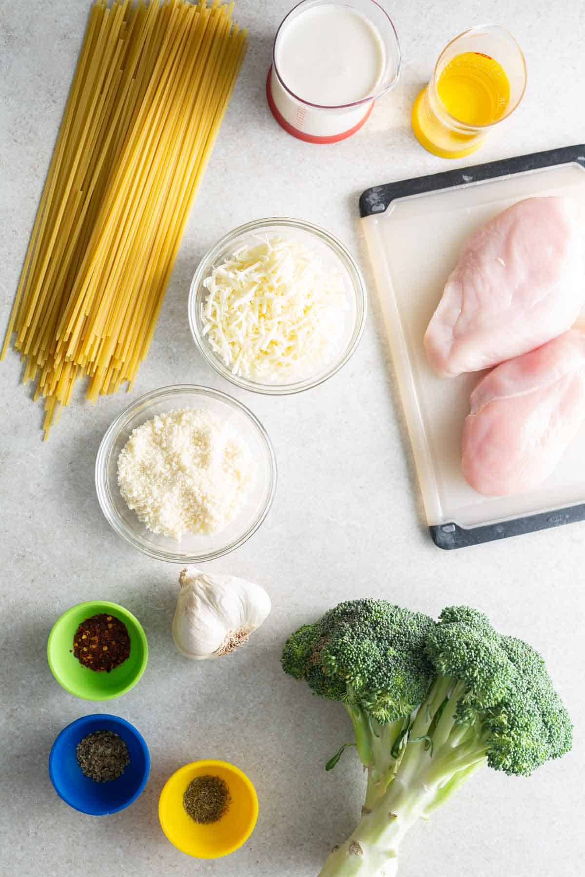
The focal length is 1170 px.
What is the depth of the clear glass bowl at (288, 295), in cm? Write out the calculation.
Edge pixels: (187, 307), (367, 307)
Physical size ≈ 12.3 cm
Apparent size = 367 − 187 = 180 px
Distance from the camera = focal length × physical size / apparent size = 1170 × 12.3 / 180 = 80.0 cm
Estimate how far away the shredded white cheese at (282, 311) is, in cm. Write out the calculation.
Edge pixels: (272, 238), (272, 384)
Physical size ≈ 9.6 cm
Apparent size = 384 − 238 = 146 px
Distance from the camera = focal length × physical size / apparent size = 1170 × 9.6 / 146 = 76.9 cm
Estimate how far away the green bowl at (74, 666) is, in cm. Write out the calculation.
Edge pixels: (46, 651), (148, 651)
Physical size ≈ 6.7 cm
Apparent size = 148 − 46 = 102 px
Distance from the camera = focal length × physical size / apparent size = 1170 × 6.7 / 102 = 76.9 cm
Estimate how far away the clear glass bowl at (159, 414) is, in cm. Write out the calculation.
Edge pixels: (94, 474), (276, 474)
Physical size ≈ 12.5 cm
Apparent size = 276 − 94 = 182 px
Distance from the camera = focal length × physical size / apparent size = 1170 × 12.5 / 182 = 80.4 cm
